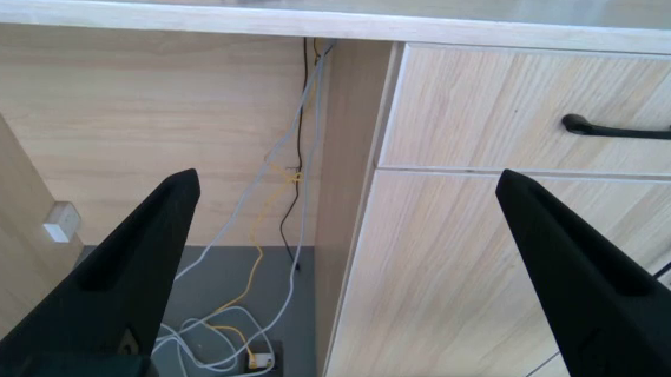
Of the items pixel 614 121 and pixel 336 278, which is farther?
pixel 336 278

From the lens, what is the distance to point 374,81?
36.9 cm

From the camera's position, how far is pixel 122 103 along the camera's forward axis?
83.0 cm

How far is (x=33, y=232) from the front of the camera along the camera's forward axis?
93.9 centimetres

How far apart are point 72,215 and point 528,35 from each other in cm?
116.8

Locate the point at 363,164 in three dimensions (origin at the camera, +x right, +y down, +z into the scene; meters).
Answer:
(0.029, -0.024, 0.410)

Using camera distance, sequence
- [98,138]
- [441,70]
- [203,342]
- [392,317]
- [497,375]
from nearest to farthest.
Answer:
[441,70] < [392,317] < [497,375] < [98,138] < [203,342]

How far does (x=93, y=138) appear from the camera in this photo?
0.892 m

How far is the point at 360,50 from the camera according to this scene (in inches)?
17.46

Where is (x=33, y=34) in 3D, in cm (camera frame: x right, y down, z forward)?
(-57.2, -29.2, 72.0)

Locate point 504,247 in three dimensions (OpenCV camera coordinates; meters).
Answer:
(0.203, 0.073, 0.475)

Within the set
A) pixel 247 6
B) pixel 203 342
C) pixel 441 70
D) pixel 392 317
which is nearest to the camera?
pixel 247 6

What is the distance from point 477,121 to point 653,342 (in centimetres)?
31.4

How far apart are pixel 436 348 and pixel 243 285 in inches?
24.52

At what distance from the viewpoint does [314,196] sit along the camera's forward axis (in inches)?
41.01

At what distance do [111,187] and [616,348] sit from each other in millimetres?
1136

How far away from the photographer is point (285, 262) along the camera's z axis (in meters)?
1.166

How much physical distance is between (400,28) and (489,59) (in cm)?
8.2

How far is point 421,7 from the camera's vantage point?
29.6cm

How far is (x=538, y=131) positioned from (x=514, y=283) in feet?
0.801

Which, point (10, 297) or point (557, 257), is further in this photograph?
point (10, 297)

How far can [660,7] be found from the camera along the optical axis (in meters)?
0.344
